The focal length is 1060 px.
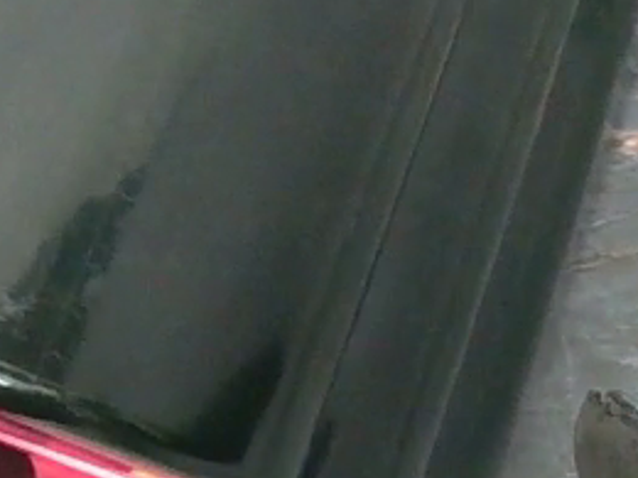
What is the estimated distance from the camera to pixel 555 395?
0.295 m

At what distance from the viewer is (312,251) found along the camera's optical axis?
0.165 metres

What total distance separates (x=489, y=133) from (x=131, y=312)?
3.85 inches

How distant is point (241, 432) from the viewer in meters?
0.155

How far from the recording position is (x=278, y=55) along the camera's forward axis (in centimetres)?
16.7

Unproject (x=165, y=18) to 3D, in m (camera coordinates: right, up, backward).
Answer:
(-0.024, 0.034, -0.164)

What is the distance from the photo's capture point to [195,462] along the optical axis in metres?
0.151

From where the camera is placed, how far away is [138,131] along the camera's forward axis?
157mm

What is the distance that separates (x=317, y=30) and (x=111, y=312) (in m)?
0.057

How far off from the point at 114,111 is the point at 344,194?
38 mm

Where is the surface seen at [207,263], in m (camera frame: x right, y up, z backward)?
(-0.017, -0.004, -0.157)

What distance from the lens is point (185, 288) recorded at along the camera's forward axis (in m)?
0.155

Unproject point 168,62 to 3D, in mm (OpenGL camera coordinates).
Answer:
(-23, 27, -161)

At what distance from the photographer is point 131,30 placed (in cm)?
16.2

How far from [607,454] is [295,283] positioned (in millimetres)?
53

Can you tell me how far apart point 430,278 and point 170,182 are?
6.9 cm

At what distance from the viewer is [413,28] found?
0.586 feet

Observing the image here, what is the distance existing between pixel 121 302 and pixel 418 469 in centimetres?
8.3
